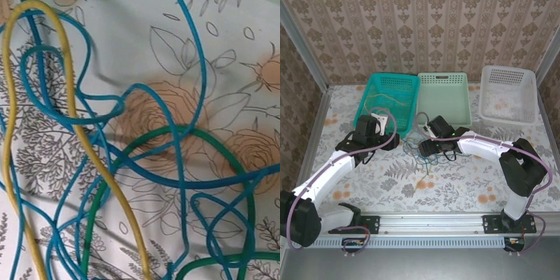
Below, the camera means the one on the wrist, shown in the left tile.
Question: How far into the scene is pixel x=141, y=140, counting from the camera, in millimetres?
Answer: 160 millimetres

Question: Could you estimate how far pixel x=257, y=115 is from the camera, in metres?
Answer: 0.150 metres

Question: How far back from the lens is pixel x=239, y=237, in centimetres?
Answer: 14.5 centimetres

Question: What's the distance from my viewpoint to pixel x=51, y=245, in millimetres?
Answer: 163 millimetres

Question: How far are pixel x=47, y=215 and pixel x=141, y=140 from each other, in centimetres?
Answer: 5.5 centimetres

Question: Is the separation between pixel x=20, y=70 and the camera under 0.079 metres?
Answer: no

